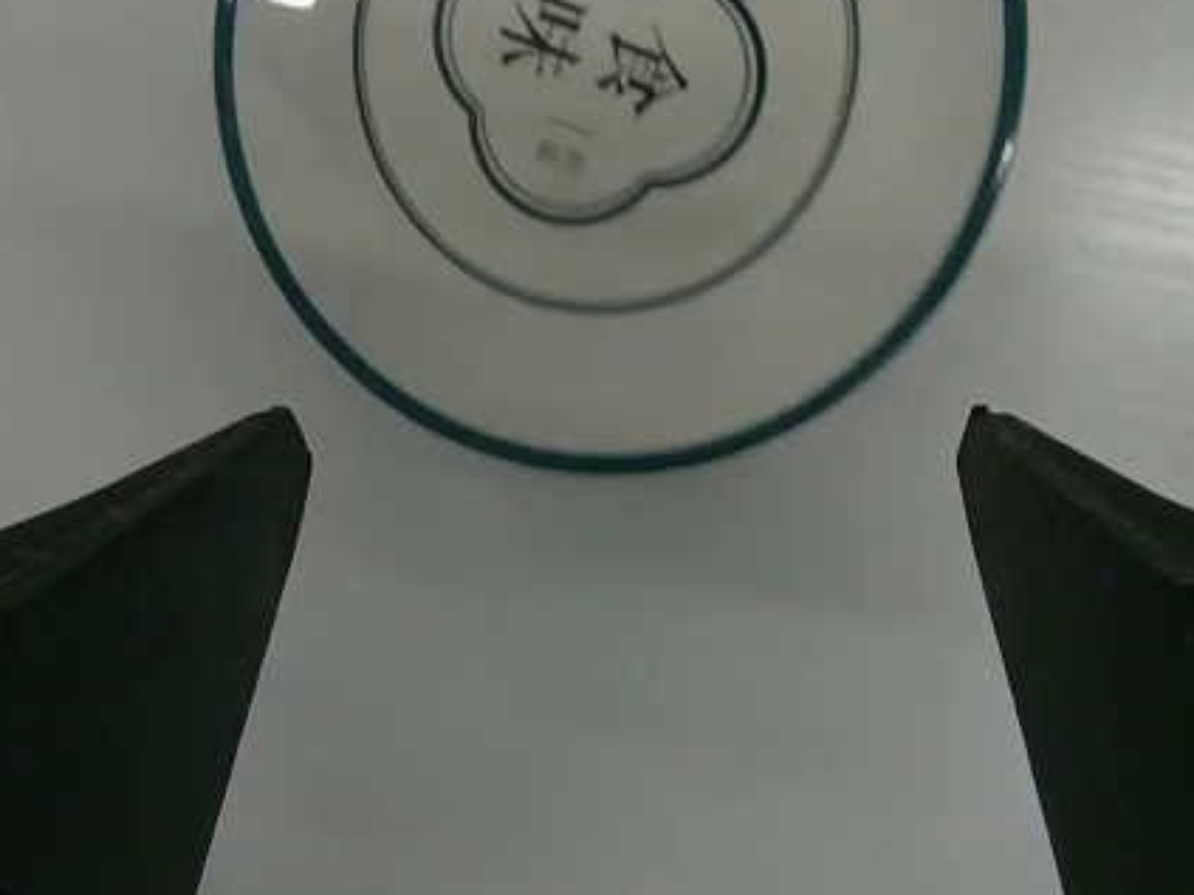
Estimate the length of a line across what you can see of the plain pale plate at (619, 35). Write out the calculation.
Real size: about 19.0 cm
Edges: (218, 46), (1023, 46)
Size in pixels = 1023 - 218 = 805 px
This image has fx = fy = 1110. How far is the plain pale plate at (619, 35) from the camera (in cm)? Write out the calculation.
Depth = focal length * real size / size in pixels = 1110 * 19.0 / 805 = 26.2 cm
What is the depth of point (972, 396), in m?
0.243
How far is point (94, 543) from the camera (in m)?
0.097
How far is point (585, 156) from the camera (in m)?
0.258
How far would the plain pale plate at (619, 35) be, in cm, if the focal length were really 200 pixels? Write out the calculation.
Depth = focal length * real size / size in pixels = 200 * 19.0 / 805 = 4.7 cm
